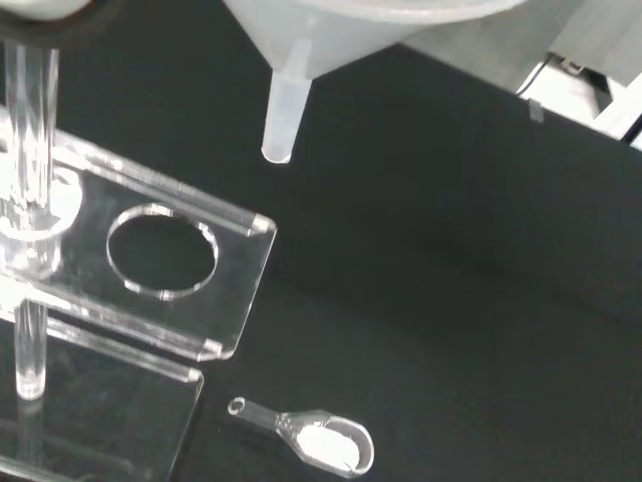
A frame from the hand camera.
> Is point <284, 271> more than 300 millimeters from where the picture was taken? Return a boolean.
True
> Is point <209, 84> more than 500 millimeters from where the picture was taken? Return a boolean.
True
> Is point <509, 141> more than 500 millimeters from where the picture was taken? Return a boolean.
True
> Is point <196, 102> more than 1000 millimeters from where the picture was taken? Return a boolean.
False
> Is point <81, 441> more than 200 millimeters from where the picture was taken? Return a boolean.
True
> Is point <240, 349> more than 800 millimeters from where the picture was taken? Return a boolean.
False
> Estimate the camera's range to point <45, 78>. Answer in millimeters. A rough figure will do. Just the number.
227
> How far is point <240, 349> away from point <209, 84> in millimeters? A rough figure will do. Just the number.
299
